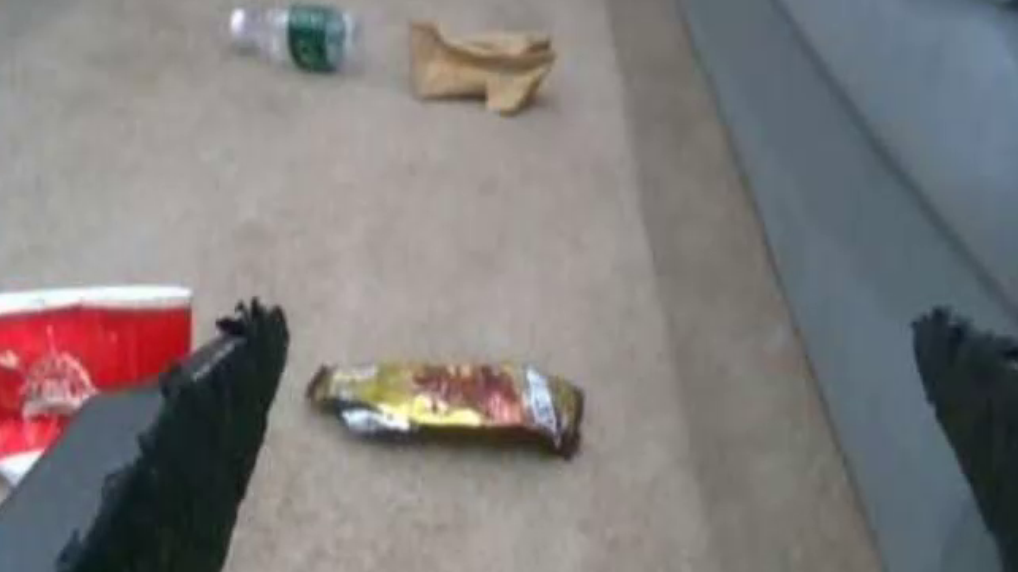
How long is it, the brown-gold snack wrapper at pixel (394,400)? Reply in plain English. My estimate is 20.4 centimetres.
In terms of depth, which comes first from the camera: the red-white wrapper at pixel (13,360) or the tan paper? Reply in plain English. The red-white wrapper.
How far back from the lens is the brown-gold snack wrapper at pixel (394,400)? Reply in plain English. Somewhere near 55.0 centimetres.
